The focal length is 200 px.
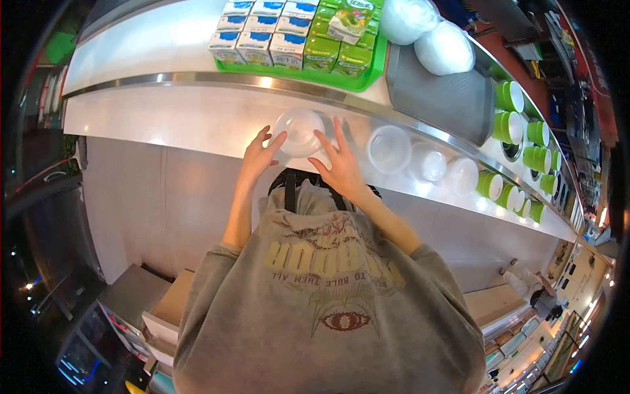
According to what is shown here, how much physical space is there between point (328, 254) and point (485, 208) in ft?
2.873

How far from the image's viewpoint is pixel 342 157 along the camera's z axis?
407mm

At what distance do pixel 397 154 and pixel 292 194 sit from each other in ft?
1.118

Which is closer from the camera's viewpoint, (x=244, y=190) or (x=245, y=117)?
(x=244, y=190)

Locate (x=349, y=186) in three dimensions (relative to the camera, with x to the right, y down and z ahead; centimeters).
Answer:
(6.9, -1.5, 41.9)

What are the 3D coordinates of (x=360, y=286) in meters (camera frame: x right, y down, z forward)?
(0.059, 0.125, 0.250)

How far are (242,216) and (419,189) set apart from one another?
59.0 centimetres

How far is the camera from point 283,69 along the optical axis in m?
0.394

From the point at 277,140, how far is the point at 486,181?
2.579 ft

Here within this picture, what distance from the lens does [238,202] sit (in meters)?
0.374

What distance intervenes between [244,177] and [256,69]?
25.7cm

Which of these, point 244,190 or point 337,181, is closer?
point 244,190

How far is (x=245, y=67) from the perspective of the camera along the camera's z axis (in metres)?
0.387

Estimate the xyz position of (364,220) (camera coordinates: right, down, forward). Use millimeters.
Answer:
(111, 63, 461)

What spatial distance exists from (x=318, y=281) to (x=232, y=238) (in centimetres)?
19.8

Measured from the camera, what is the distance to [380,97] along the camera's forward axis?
44.6 cm

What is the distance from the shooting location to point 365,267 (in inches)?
11.23

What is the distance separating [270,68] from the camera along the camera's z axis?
0.391m

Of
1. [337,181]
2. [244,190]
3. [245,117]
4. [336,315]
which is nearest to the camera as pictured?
[336,315]

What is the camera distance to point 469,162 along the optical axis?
22.15 inches

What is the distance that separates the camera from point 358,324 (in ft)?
0.651

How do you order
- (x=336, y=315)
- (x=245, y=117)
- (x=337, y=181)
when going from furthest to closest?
1. (x=245, y=117)
2. (x=337, y=181)
3. (x=336, y=315)
